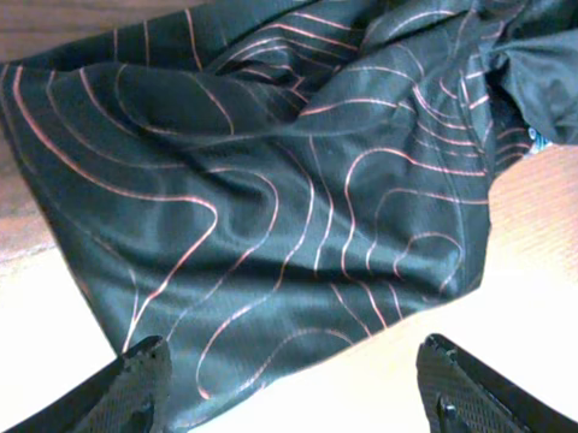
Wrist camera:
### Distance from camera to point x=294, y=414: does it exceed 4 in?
yep

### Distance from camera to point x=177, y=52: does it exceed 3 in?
yep

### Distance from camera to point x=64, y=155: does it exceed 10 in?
nope

